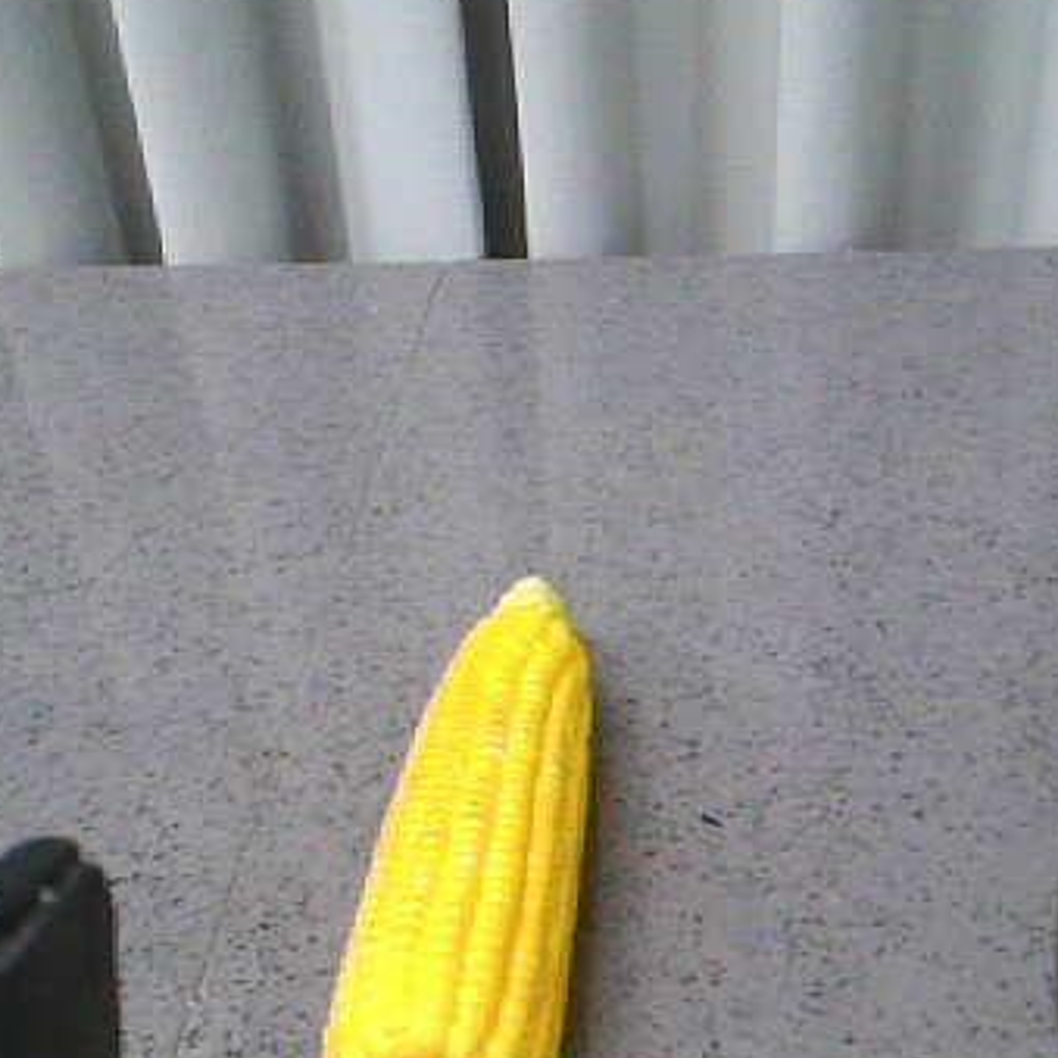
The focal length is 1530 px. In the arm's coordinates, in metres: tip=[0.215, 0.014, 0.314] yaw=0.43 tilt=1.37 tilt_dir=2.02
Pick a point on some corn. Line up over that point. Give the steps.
Corn: pixel (441, 1034)
Going straight down, the gripper lands: below the image
Error right in the image ≈ -0.045 m
Error up in the image ≈ 0.122 m
Image right, in the arm's axes = (cos(yaw), sin(yaw)) = (cos(0.43), sin(0.43)) = (0.909, 0.417)
Image up, in the arm's axes = (-sin(yaw), cos(yaw)) = (-0.417, 0.909)
Move = error right · image right + error up · image up = -0.045 · (0.909, 0.417) + 0.122 · (-0.417, 0.909) = (-0.092, 0.092) m
New position = tip + move = (0.215, 0.014) + (-0.092, 0.092) = (0.123, 0.106) m
Distance to move = √((-0.092)² + 0.092²) = 0.130 m
Lined up before the move (within 0.02 m)? 0.130 ≥ 0.02, so no
